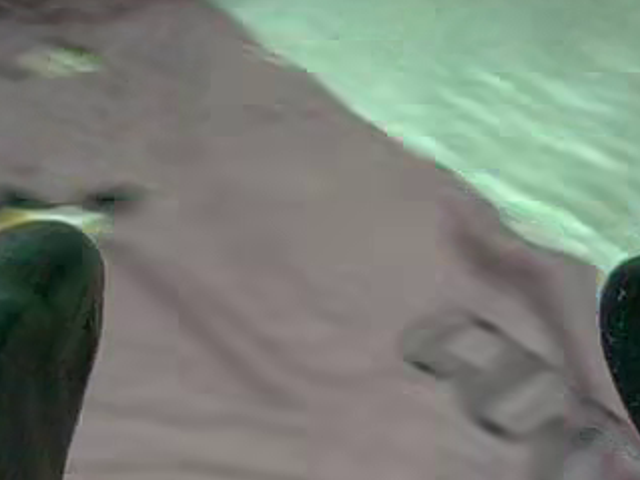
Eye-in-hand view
Is pixel [544, 219] set back farther from the camera than pixel [233, 364]?

Yes.

Estimate how far from the lens pixel [123, 438] is. (Unit: inches)

Approx. 14.4 inches.

Could you estimate how far pixel [604, 81] is from the camera in inches?

Approx. 26.9 inches.

How far is pixel [450, 270] from where the picture was taken in inches?

Approx. 16.7 inches.

How far does the camera sit from pixel [482, 330] in inches?

Approx. 14.7 inches.

